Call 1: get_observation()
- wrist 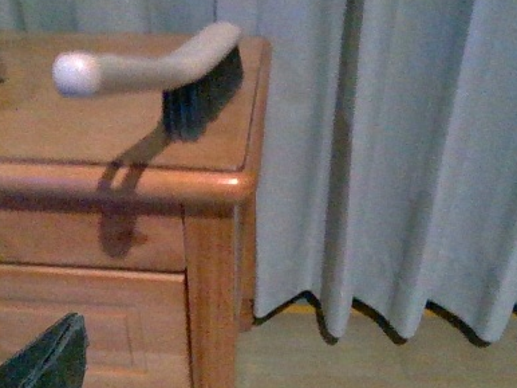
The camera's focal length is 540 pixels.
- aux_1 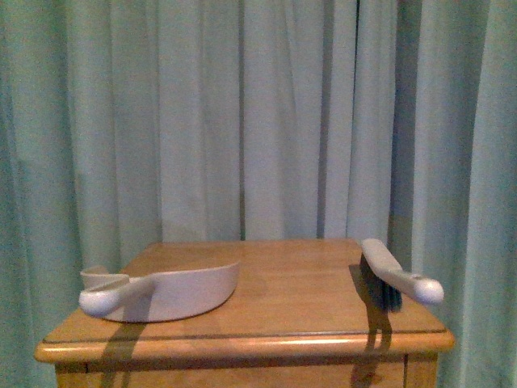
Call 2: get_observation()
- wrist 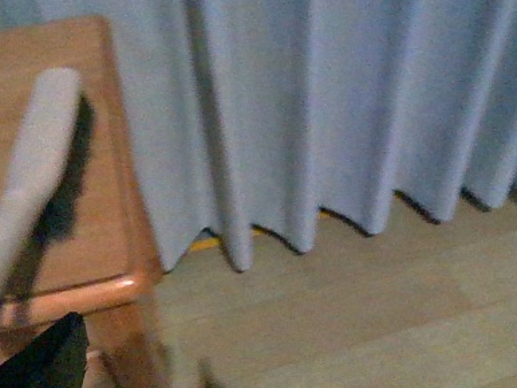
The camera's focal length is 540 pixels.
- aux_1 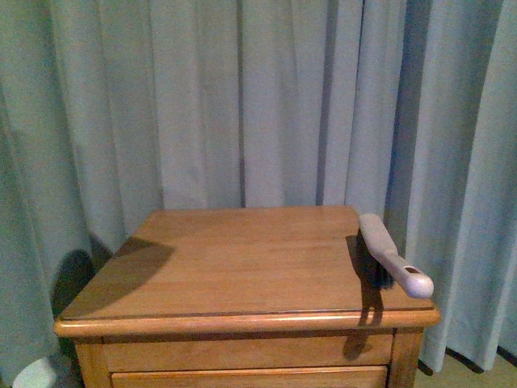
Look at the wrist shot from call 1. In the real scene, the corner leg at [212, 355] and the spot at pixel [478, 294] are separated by 68.0 cm, point to point.
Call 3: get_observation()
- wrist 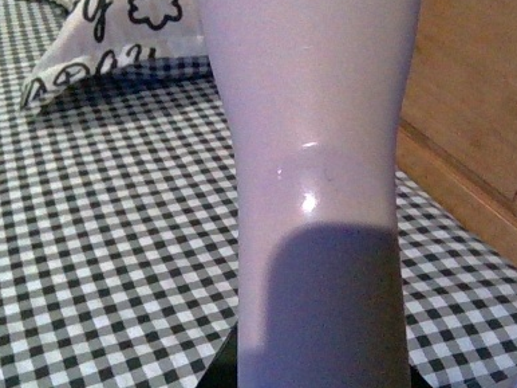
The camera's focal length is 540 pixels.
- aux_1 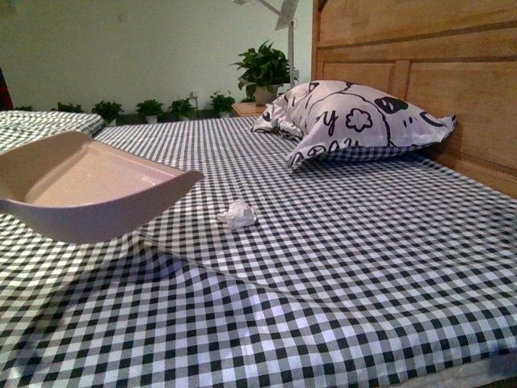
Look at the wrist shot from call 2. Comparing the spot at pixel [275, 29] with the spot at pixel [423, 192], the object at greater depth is the spot at pixel [423, 192].
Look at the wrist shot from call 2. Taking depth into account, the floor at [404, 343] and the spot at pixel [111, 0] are 71.5 cm apart.
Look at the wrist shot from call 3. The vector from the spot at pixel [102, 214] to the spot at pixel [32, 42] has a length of 52.4 cm.
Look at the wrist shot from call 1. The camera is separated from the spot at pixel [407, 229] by 91.2 cm.
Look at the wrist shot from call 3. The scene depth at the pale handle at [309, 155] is 7.5 cm.
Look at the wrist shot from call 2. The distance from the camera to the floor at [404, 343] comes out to 92.9 cm.
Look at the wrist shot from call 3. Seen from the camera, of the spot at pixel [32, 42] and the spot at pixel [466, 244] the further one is the spot at pixel [32, 42].
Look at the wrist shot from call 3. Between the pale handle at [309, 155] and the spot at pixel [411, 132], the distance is 56.5 cm.
